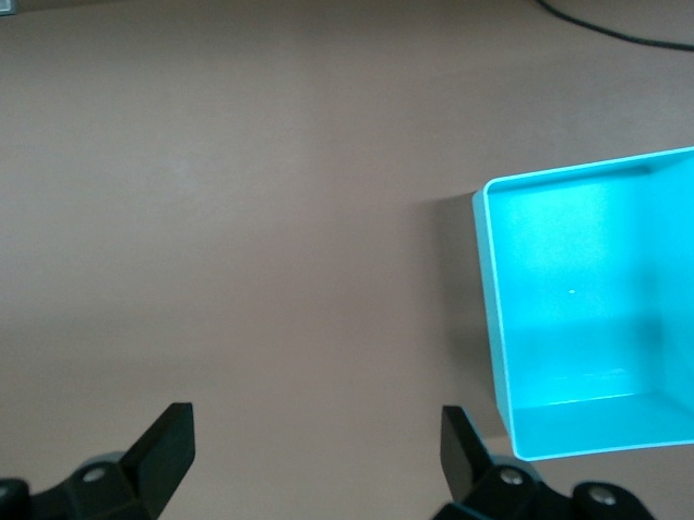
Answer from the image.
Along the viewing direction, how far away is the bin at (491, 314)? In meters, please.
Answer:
Estimated at 0.512 meters.
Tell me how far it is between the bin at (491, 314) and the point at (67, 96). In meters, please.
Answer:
Roughly 0.624 meters in a straight line.
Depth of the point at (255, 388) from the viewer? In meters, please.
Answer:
It's roughly 0.596 meters from the lens.
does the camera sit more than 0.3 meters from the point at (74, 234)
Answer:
Yep.
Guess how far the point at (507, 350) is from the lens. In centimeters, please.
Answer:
Depth: 56.7 centimeters.
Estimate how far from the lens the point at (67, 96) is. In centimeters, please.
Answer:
I'd say 56.5 centimeters.
